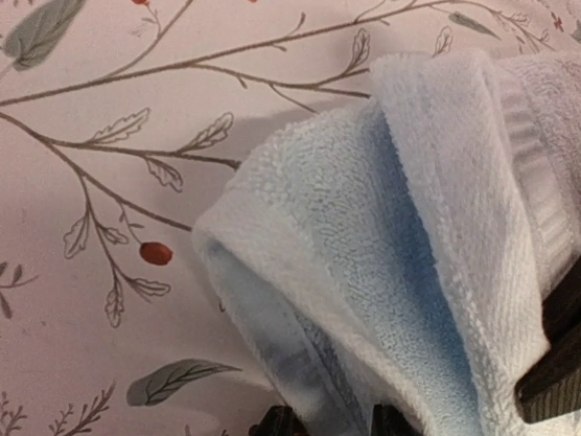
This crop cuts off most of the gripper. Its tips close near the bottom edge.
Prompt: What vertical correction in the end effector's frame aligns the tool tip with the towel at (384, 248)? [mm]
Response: 46mm up.

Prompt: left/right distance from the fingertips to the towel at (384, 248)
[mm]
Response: 13mm to the right.

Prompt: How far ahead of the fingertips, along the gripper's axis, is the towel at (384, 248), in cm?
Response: 2cm.

